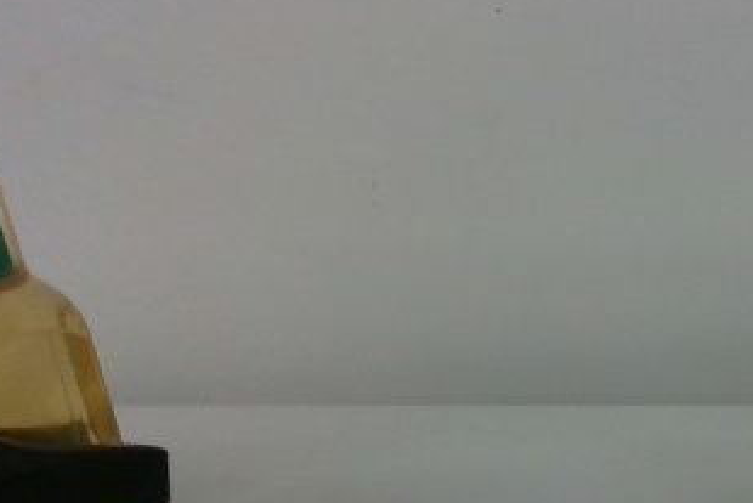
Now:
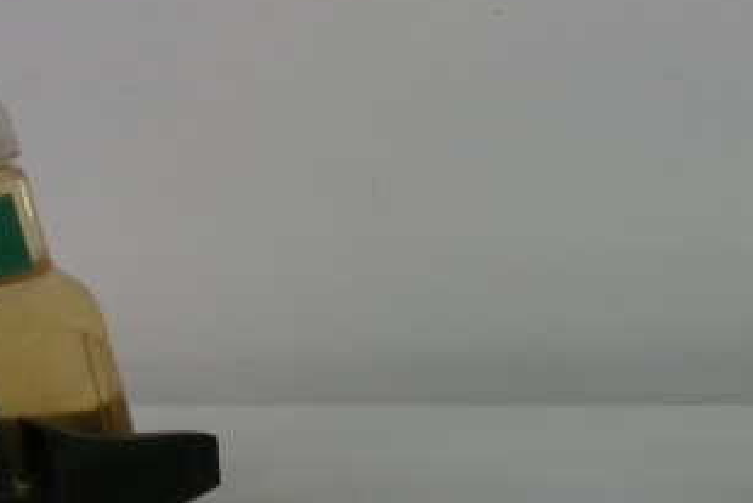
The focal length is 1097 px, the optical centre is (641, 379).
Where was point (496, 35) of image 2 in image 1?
[493, 34]
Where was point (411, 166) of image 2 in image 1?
[408, 166]
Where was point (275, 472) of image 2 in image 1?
[271, 474]
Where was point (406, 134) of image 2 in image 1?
[403, 135]
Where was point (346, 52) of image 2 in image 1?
[341, 52]
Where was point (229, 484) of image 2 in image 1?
[225, 486]
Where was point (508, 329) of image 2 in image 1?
[506, 330]
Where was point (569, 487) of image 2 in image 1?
[567, 488]
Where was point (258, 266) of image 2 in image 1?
[254, 267]
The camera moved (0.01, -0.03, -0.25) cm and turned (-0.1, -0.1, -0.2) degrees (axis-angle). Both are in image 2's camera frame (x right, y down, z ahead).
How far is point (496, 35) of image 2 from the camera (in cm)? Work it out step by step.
Same point in image 1: (493, 34)
Lens distortion: small
With the camera's turn undone = (493, 34) rotated by (0.1, 0.1, 0.2) degrees = (496, 31)
Disparity in y = 31 - 35 = -4 px, too small to triangulate
Estimated depth ≈ 58.7 cm
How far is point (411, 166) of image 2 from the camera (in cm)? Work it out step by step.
Same point in image 1: (408, 166)
Lens distortion: small
With the camera's turn undone = (408, 166) rotated by (0.1, 0.1, 0.2) degrees = (411, 163)
Disparity in y = 163 - 166 = -3 px, too small to triangulate
Estimated depth ≈ 62.4 cm
